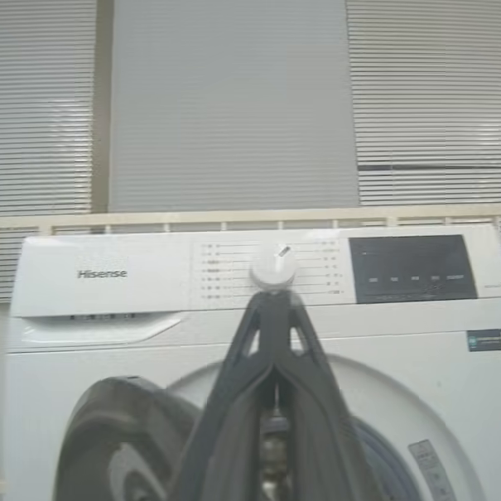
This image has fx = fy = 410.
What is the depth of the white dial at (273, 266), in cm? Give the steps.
Physical size ≈ 4.9 cm
Edges: (251, 266), (296, 266)
Size in pixels = 296 − 251 = 45 px
Distance from the camera = focal length × physical size ÷ size in pixels = 410 × 4.9 ÷ 45 = 44.6 cm
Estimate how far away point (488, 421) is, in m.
0.439
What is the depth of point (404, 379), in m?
0.437
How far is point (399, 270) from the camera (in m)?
0.461
